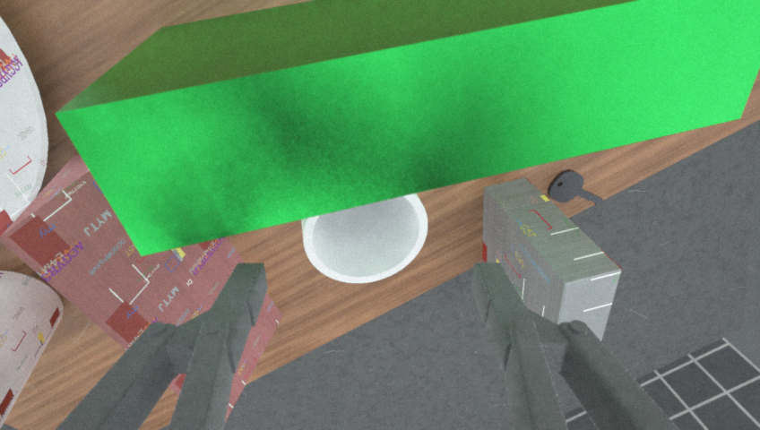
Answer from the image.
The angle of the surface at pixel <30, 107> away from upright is 58°.
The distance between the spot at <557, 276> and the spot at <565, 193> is 4.2 inches.
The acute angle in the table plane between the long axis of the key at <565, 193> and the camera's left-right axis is 28°.
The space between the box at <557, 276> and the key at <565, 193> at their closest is 0.7 inches.
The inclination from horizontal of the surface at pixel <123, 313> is 60°.
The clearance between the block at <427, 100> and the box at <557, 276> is 3.2 inches.
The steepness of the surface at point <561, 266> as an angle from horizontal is 90°.
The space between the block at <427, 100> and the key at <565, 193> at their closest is 3.3 inches.
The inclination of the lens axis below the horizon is 55°.
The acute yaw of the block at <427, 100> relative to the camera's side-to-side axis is 8°.
